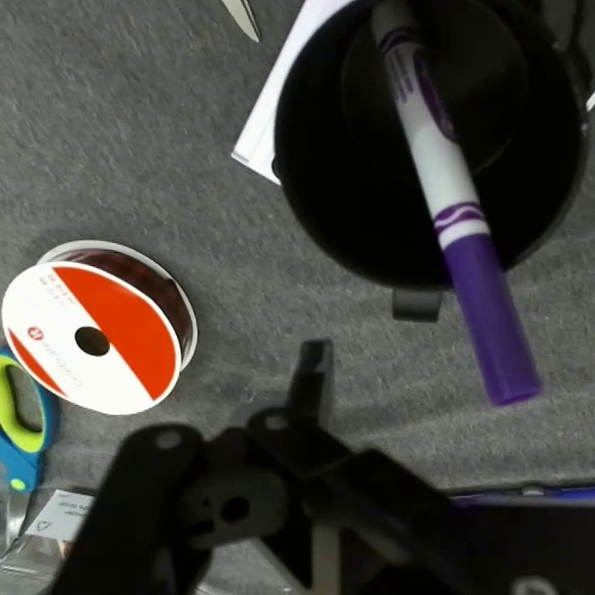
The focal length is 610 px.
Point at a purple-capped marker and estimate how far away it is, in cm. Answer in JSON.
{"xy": [510, 378], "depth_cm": 16.0}
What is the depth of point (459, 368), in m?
0.35
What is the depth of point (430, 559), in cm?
7.5
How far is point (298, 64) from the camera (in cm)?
15.5
